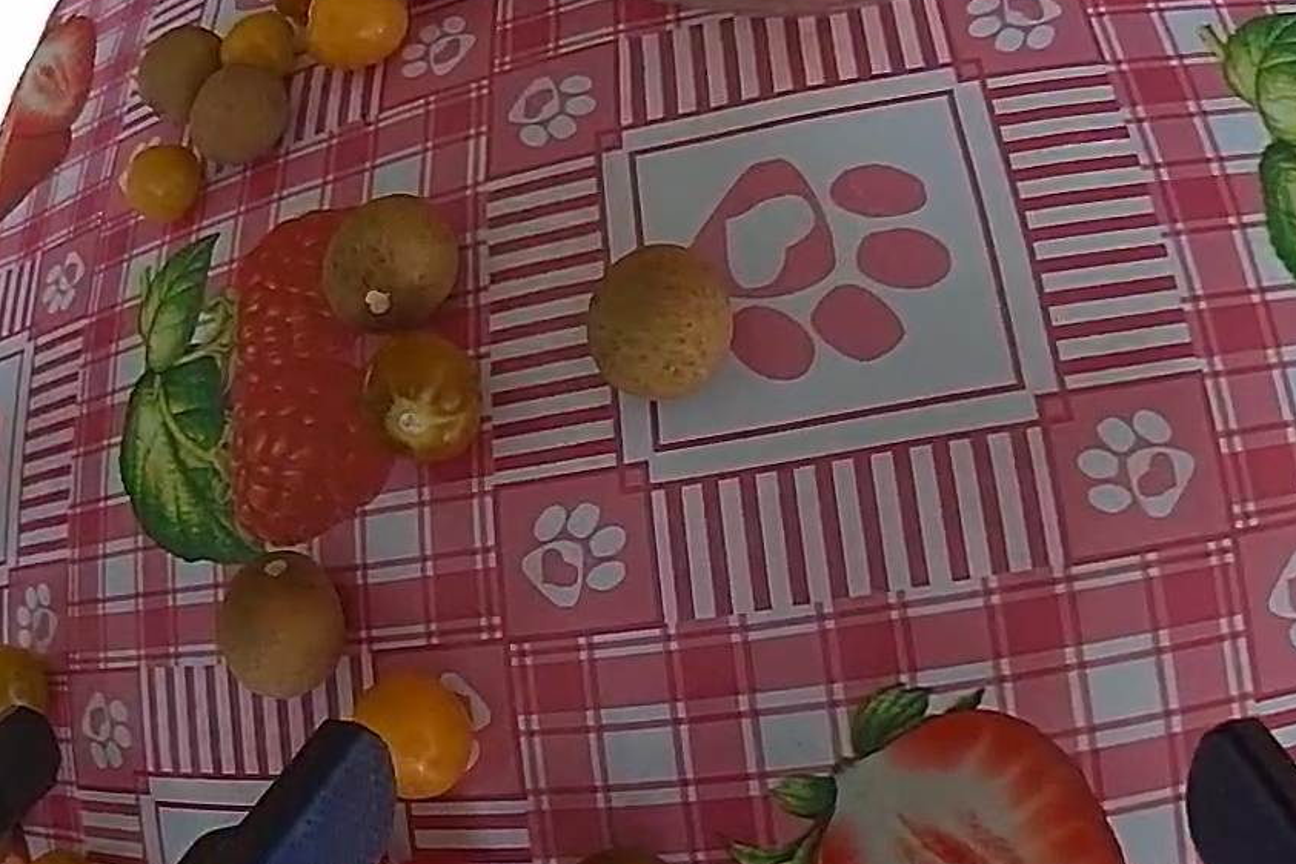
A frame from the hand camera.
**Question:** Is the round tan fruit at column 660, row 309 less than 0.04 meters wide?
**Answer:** Yes.

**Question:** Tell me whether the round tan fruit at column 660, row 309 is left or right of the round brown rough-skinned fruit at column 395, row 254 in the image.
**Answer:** right

